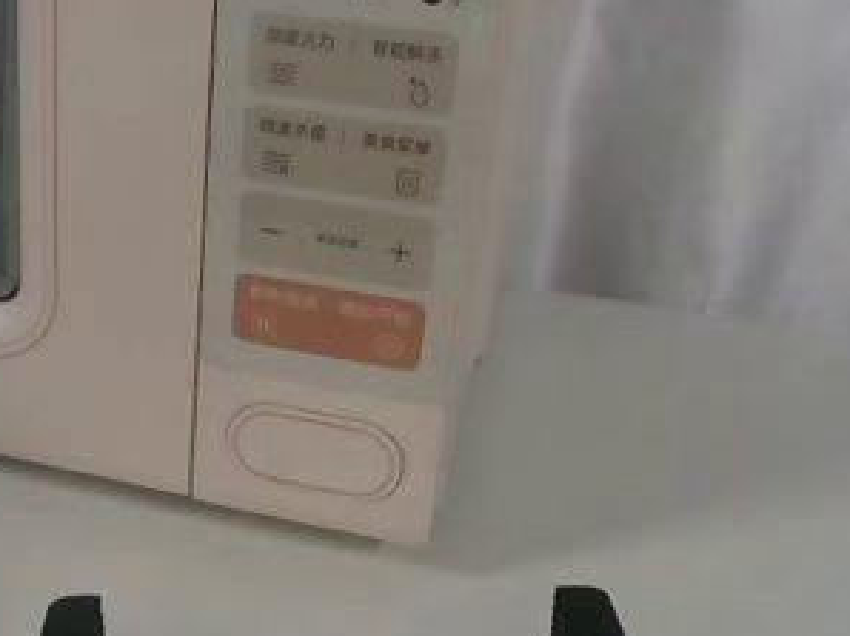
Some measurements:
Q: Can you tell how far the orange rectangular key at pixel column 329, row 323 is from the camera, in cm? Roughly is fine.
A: Its depth is about 34 cm.
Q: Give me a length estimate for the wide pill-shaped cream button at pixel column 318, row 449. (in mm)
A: 57 mm end to end.
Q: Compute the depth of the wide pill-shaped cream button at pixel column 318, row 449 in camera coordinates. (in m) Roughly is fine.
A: That's 0.36 m.
